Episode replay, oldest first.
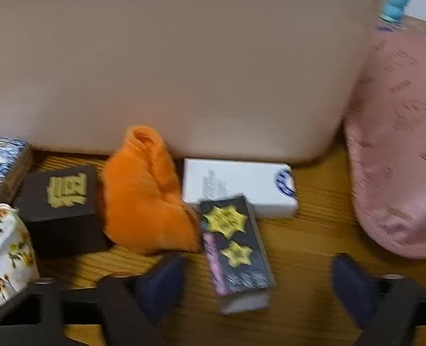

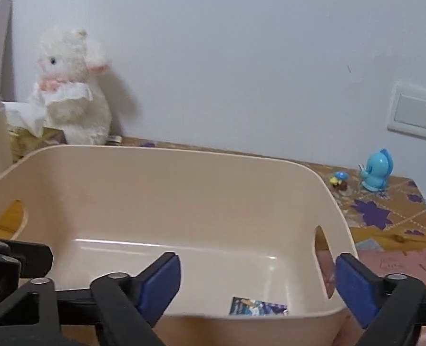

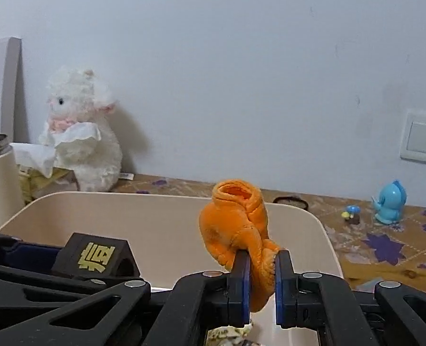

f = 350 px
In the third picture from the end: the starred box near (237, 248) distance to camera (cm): 14.8
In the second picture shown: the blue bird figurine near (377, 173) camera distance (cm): 52.2
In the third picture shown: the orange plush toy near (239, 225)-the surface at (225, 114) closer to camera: orange plush toy near (239, 225)
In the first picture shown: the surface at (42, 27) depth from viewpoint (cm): 14.1
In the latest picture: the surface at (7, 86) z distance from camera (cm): 64.8
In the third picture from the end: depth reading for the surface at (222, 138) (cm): 19.1
